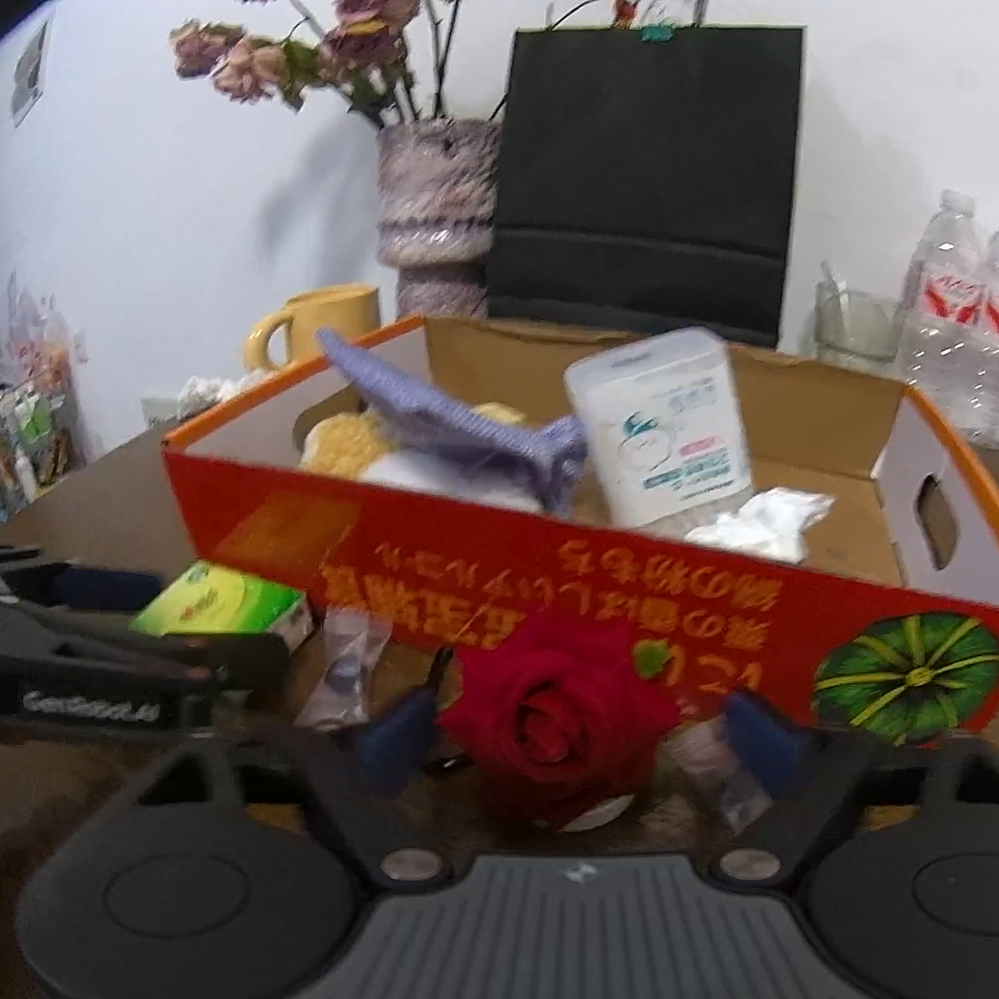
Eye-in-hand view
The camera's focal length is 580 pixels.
> With the red rose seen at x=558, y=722 as the goal, is the required motion of the red cardboard box seen at x=920, y=607 to the left or to the right in the image?
A: left
B: right
A
> Is the red rose less wide than 31 mm?
A: No
B: Yes
A
